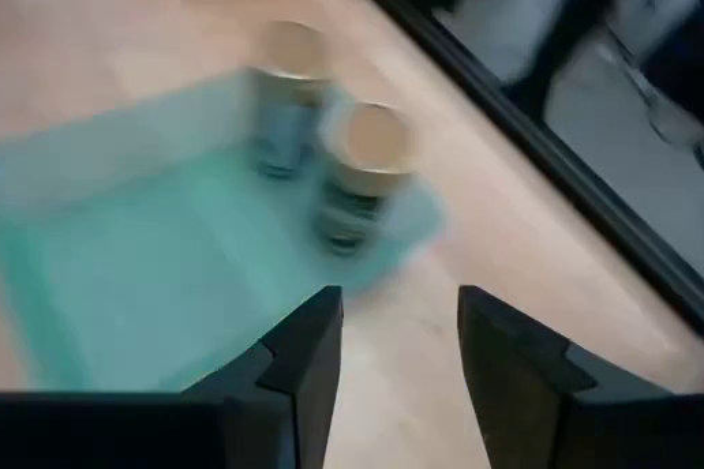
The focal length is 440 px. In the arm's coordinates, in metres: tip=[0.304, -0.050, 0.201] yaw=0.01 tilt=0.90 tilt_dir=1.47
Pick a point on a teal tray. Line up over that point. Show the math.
Teal tray: at (156, 252)
Spot straight below the gripper: (329, 416)
Offset right in the image: about -0.131 m
Offset up in the image: about 0.106 m
Image right, in the arm's axes = (cos(yaw), sin(yaw)) = (cos(0.01), sin(0.01)) = (1.000, 0.010)
Image up, in the arm's axes = (-sin(yaw), cos(yaw)) = (-0.010, 1.000)
Move = offset right * image right + offset up * image up = -0.131 * (1.000, 0.010) + 0.106 * (-0.010, 1.000) = (-0.132, 0.105) m
Target = tip + move = (0.304, -0.050) + (-0.132, 0.105) = (0.172, 0.055) m
Length of the move = sqrt((-0.132)^2 + 0.105^2) = 0.169 m
Lined up before moving (within 0.02 m)? 0.169 >= 0.02, so no
